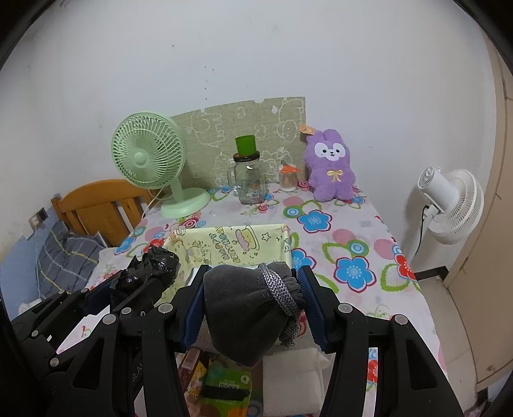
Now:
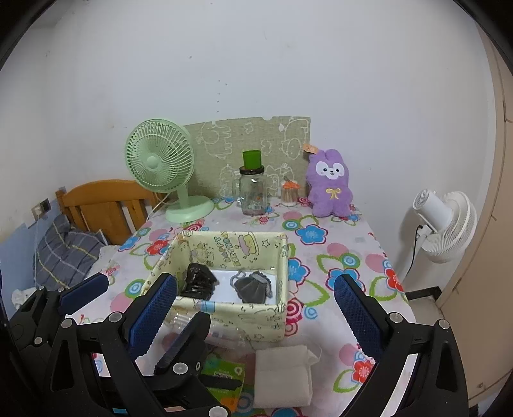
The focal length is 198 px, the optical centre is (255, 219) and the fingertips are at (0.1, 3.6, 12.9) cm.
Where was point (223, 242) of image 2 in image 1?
[220, 239]
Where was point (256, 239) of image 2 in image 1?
[254, 233]
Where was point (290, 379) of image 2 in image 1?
[300, 385]
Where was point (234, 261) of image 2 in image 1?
[233, 258]
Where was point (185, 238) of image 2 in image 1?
[179, 237]
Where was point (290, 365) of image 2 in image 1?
[300, 370]
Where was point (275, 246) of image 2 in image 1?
[276, 238]
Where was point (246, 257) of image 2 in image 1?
[246, 253]
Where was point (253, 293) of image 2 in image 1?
[255, 292]
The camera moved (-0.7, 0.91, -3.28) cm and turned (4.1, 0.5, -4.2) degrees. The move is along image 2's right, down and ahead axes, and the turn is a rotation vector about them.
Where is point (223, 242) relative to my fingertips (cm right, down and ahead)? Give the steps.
In image 1: (220, 239)
Lens distortion: small
Without the rotation = (220, 239) rotated by (-4.1, -0.5, 4.2) degrees = (216, 251)
Shift in y = 251 - 242 = 9 px, too small to triangulate
Depth ~ 35.1 cm
Right of the camera = (x - centre x) * depth / focal length = (223 - 255) * 35.1 / 198 = -5.7 cm
Down from the camera = (y - centre y) * depth / focal length = (242 - 219) * 35.1 / 198 = 4.1 cm
Offset = (right, down, depth) - fingertips = (-5.7, 4.1, 35.1) - (0.1, 3.6, 12.9) = (-5.8, 0.5, 22.2) cm
If I closed now, would that point be between the fingertips? no
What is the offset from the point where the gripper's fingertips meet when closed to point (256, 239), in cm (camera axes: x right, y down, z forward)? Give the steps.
In image 1: (254, 233)
Lens distortion: small
Without the rotation = (254, 233) rotated by (-4.1, -0.5, 4.2) degrees = (251, 247)
Shift in y = 247 - 239 = 8 px, too small to triangulate
Depth ~ 34.1 cm
Right of the camera = (x - centre x) * depth / focal length = (256 - 255) * 34.1 / 198 = 0.2 cm
Down from the camera = (y - centre y) * depth / focal length = (239 - 219) * 34.1 / 198 = 3.4 cm
Offset = (right, down, depth) - fingertips = (0.2, 3.4, 34.1) - (0.1, 3.6, 12.9) = (0.1, -0.2, 21.2) cm
If I closed now, would that point be between the fingertips? no
